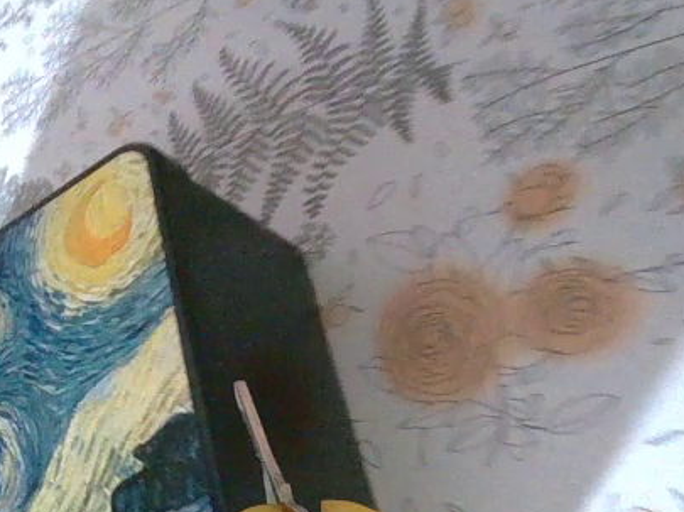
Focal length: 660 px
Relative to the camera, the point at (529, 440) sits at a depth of 7.7 inches.
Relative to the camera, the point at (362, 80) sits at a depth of 10.4 inches.
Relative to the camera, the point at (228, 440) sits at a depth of 5.8 inches.
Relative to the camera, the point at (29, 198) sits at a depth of 13.4 inches.
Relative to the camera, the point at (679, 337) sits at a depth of 7.4 inches.
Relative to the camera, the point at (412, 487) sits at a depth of 8.1 inches.
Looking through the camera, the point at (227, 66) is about 11.9 inches away.
